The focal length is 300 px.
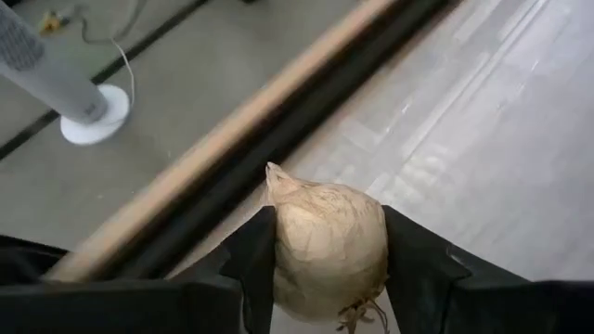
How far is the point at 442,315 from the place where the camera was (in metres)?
0.066

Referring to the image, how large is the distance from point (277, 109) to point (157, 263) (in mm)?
87

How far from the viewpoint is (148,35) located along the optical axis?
1437 millimetres

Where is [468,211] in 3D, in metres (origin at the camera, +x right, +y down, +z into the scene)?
(0.075, 0.018, 0.133)

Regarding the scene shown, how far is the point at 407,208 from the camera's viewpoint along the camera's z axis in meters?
0.136

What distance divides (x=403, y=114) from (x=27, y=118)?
5.667ft

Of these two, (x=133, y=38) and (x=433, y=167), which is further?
(x=133, y=38)

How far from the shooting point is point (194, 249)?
0.442ft

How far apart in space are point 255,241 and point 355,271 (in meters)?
0.031

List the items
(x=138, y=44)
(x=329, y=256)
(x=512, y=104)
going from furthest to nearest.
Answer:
(x=138, y=44) > (x=512, y=104) > (x=329, y=256)

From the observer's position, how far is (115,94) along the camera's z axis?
4.162 ft

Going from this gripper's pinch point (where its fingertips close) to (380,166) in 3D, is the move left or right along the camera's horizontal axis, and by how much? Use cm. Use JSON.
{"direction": "right", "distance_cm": 2.9}

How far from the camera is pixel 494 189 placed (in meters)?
0.136

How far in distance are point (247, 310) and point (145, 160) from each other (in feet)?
4.054

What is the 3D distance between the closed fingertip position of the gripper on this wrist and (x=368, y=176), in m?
0.044

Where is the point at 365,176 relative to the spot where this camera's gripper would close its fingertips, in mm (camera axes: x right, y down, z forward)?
(21, -16, 34)

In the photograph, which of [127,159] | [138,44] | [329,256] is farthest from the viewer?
[138,44]

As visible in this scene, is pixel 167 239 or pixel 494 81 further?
pixel 494 81

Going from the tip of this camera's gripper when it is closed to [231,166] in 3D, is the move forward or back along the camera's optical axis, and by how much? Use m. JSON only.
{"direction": "forward", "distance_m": 0.028}

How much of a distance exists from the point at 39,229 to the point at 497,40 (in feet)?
4.685

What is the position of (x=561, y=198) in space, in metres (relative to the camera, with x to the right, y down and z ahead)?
(0.116, 0.013, 0.132)

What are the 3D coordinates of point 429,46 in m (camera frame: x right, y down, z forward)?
(0.075, -0.072, 0.174)

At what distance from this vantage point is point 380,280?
9.2 cm

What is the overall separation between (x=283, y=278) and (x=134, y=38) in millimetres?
1702

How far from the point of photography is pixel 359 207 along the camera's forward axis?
0.303 feet

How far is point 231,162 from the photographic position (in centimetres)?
13.8

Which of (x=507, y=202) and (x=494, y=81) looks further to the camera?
(x=494, y=81)
